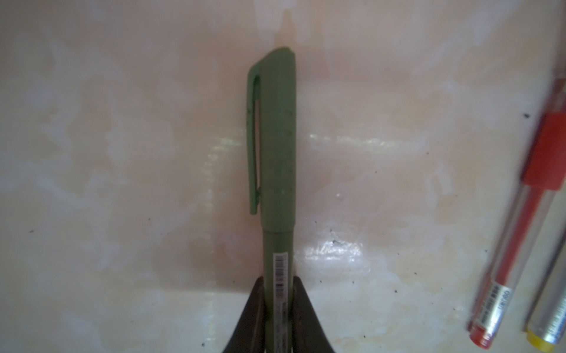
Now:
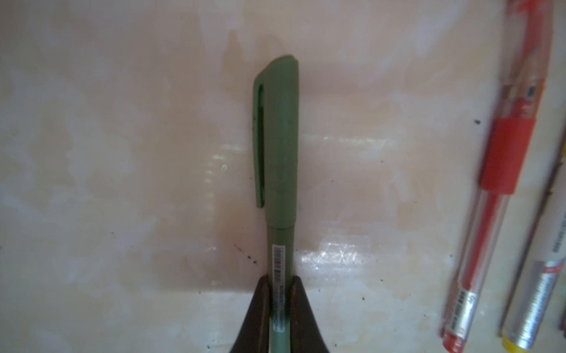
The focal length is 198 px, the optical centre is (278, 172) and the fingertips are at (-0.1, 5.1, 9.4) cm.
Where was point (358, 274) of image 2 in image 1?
[393, 266]
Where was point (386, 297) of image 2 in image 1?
[418, 290]
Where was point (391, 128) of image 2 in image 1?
[437, 120]
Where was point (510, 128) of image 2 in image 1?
[560, 123]
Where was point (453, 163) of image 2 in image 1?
[497, 157]
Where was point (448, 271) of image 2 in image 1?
[481, 265]
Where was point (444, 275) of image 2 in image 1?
[477, 269]
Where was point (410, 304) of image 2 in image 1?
[441, 297]
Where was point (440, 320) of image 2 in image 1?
[468, 314]
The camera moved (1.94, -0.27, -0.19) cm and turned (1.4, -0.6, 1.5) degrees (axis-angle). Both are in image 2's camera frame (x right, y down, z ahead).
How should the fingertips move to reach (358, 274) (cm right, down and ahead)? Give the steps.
Match in image 1: (393, 266)
Lens distortion: small
Without the rotation = (393, 266) rotated by (-1.4, 0.6, -1.5) degrees = (400, 269)
Disparity in x = 400 − 358 = 42 px
Pixels from centre = 400 − 278 = 122 px
Depth = (focal length × move right − pixels from centre × move ahead) ÷ disparity = (198 × 1.94 − 122 × (-0.19)) ÷ 42 = (384.12 − (-23.18)) ÷ 42 = 407.3 ÷ 42 = 9.7 cm
Right of the camera ≈ 3.9 cm
Down from the camera ≈ 4.7 cm
From the fingertips = (right, down, depth) − fingertips = (3.9, 4.7, 9.7) − (-0.1, 5.1, 9.4) = (4.0, -0.4, 0.3) cm
Between the fingers? maybe
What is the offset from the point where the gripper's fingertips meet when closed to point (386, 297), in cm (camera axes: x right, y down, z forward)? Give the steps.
Match in image 1: (418, 290)
Lens distortion: small
Without the rotation = (418, 290) rotated by (-1.4, 0.6, -1.5) degrees = (426, 294)
Disparity in x = 426 − 386 = 40 px
Pixels from centre = 426 − 278 = 148 px
Depth = (focal length × move right − pixels from centre × move ahead) ÷ disparity = (198 × 1.94 − 148 × (-0.19)) ÷ 40 = (384.12 − (-28.12)) ÷ 40 = 412.24 ÷ 40 = 10.3 cm
Right of the camera ≈ 5.6 cm
Down from the camera ≈ 6.1 cm
From the fingertips = (right, down, depth) − fingertips = (5.6, 6.1, 10.3) − (-0.1, 5.1, 9.4) = (5.7, 1.0, 0.9) cm
Between the fingers? no
